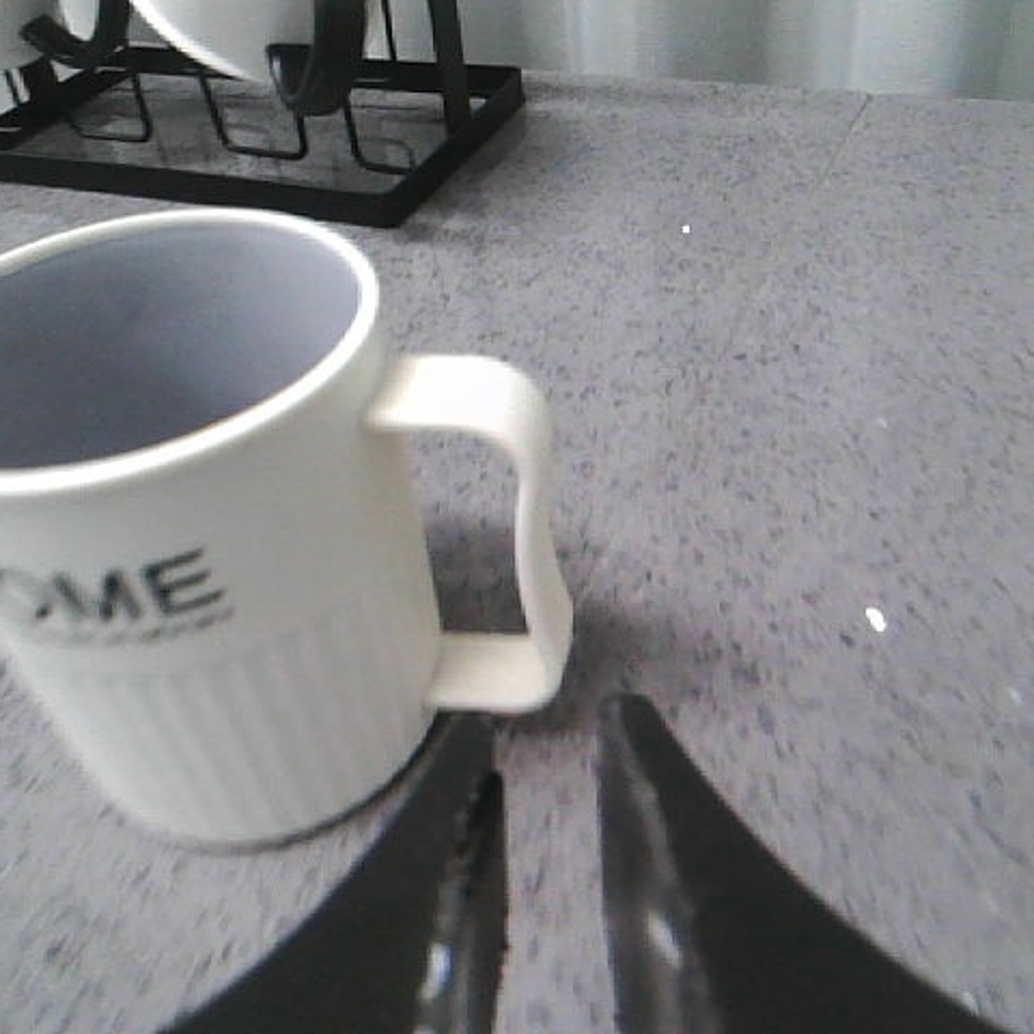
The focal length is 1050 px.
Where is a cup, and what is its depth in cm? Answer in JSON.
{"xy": [173, 520], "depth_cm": 14.1}
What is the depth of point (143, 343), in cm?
19.7
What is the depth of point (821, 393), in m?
0.29
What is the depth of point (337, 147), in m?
0.45
